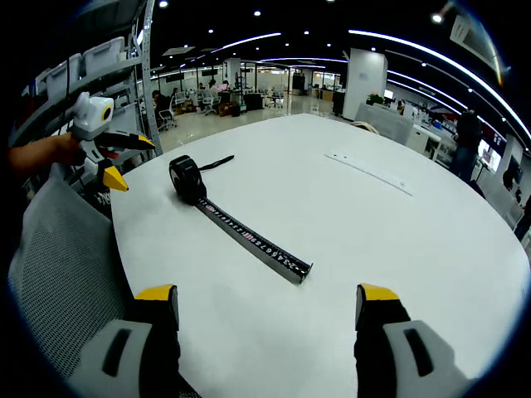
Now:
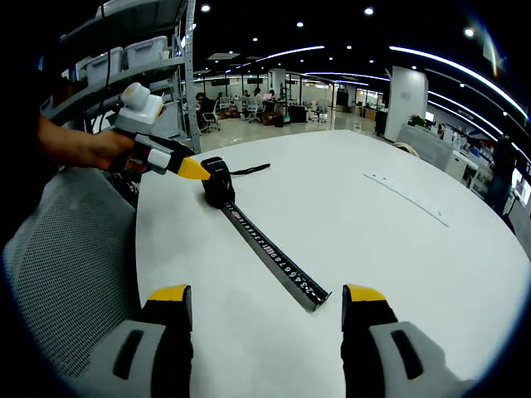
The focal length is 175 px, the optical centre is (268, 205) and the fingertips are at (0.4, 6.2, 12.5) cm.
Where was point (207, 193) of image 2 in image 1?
[179, 192]
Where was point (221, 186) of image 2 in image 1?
[192, 184]
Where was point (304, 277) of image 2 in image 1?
[285, 255]
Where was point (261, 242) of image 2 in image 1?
[240, 230]
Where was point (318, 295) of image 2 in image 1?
[302, 268]
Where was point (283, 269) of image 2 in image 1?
[264, 250]
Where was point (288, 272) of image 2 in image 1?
[269, 253]
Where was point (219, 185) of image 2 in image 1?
[190, 182]
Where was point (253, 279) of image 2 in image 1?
[238, 264]
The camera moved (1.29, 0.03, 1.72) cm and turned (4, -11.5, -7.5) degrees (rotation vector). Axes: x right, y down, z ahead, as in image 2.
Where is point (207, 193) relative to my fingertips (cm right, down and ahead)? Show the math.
Match in image 1: (179, 192)
Lens distortion: too large to triangulate
Depth ≈ 33.9 cm
Right of the camera ≈ -12.3 cm
Down from the camera ≈ -2.3 cm
Offset = (right, down, depth) - fingertips = (-12.3, -2.3, 33.9) - (0.4, 6.2, 12.5) = (-12.7, -8.5, 21.4) cm
Between the fingers? no
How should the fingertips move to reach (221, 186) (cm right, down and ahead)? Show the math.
Match in image 1: (192, 184)
Lens distortion: too large to triangulate
Depth ≈ 31.4 cm
Right of the camera ≈ -8.8 cm
Down from the camera ≈ -3.4 cm
Offset = (right, down, depth) - fingertips = (-8.8, -3.4, 31.4) - (0.4, 6.2, 12.5) = (-9.2, -9.6, 18.9) cm
Between the fingers? no
